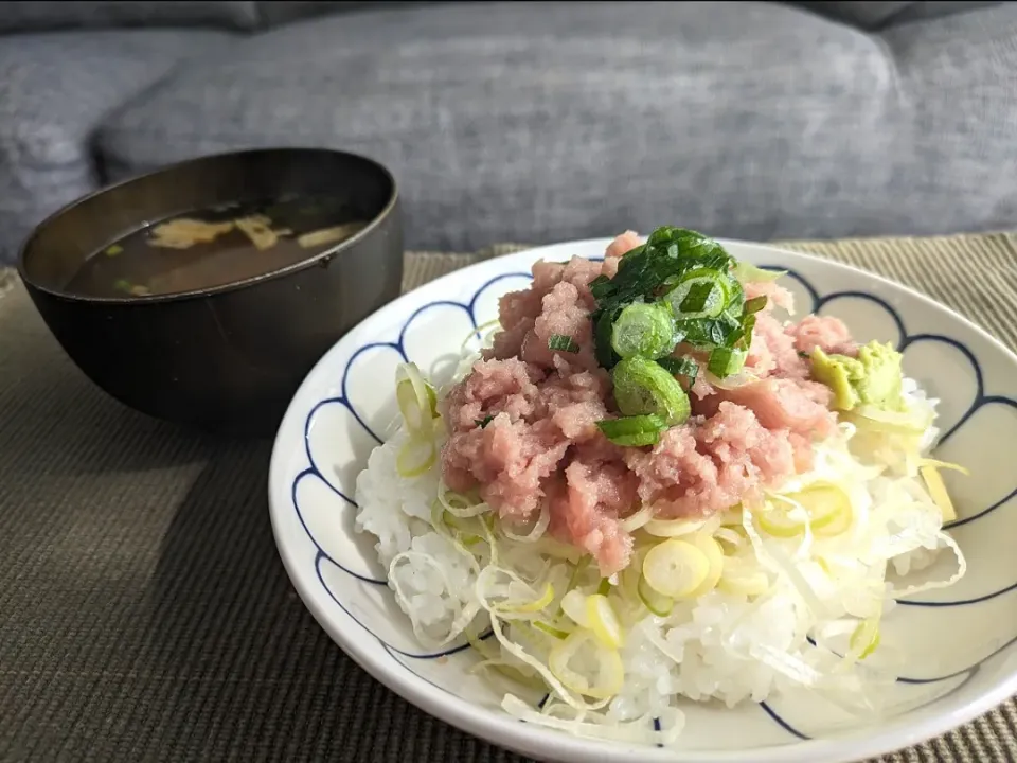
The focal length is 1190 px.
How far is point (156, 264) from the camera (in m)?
0.371
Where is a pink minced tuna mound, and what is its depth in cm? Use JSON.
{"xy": [572, 393], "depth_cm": 27.6}
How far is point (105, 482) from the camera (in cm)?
34.4
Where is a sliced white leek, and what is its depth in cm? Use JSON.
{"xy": [599, 657], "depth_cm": 26.5}
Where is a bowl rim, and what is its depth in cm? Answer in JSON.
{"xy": [226, 285], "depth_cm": 31.0}
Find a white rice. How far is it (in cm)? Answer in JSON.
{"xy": [653, 646], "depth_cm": 26.7}
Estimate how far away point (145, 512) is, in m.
0.332
